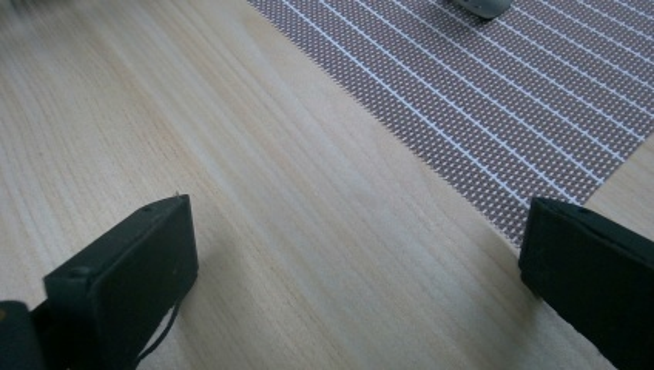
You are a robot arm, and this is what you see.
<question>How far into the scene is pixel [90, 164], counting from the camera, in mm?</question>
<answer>113 mm</answer>
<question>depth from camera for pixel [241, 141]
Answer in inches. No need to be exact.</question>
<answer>5 in</answer>
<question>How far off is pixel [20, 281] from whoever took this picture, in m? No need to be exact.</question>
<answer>0.10 m</answer>
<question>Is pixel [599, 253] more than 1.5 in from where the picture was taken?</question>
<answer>yes</answer>
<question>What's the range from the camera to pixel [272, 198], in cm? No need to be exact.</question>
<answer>11 cm</answer>
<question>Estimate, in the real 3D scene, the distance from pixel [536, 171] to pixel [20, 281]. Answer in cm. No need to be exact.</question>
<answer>16 cm</answer>
